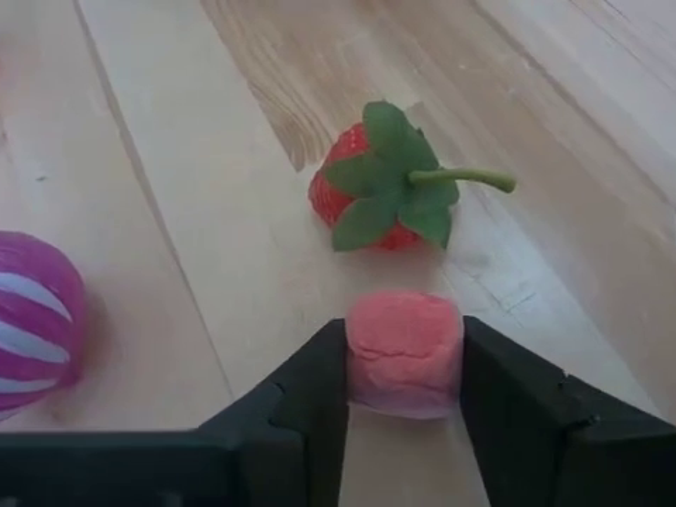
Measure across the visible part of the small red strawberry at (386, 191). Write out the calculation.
True size ≈ 3.4 cm
Edges: (328, 155), (449, 230)
Size in the image = √((449 - 328)² + (230 - 155)²) = 142 px
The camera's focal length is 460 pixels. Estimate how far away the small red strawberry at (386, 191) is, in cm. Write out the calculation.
Depth = focal length × true size / size in the image = 460 × 3.4 / 142 = 11.0 cm
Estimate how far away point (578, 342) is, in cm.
10.8
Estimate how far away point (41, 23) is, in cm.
18.8
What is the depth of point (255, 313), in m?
0.127
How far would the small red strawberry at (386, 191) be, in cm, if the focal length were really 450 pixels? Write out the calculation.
Depth = focal length × true size / size in the image = 450 × 3.4 / 142 = 10.8 cm
